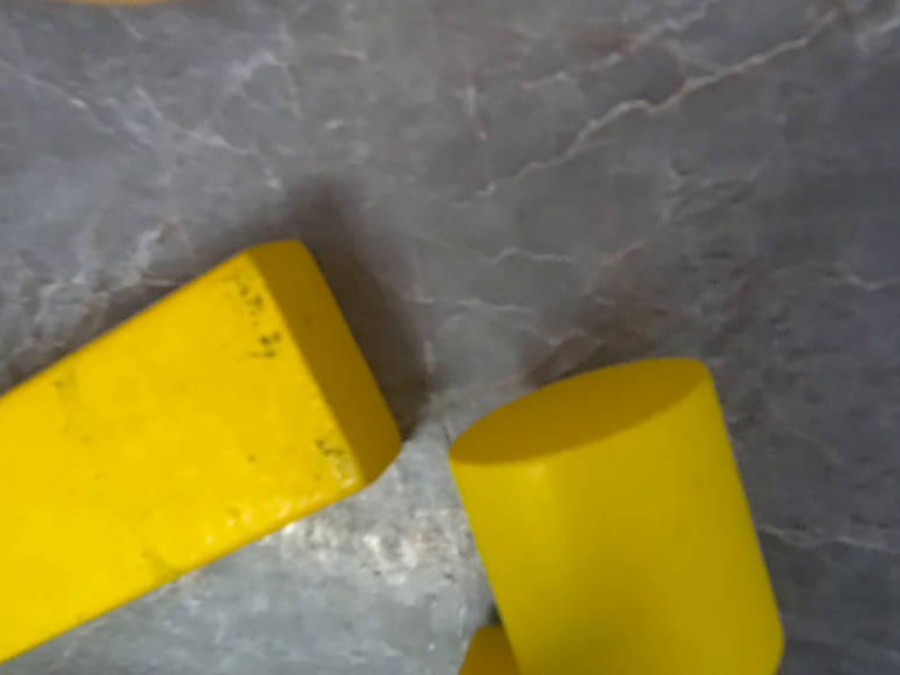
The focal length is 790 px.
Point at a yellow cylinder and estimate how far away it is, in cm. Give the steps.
Location: (615, 558)
Edge pixels: (496, 600), (751, 521)
Span in the image = sqrt((751 - 496)^2 + (600 - 521)^2) = 267 px
Physical span: about 2.7 cm
Distance from the camera = focal length * physical span / span in the image = 790 * 2.7 / 267 = 8.0 cm
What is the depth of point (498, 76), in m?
0.096
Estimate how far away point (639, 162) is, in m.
0.095
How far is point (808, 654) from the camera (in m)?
0.105
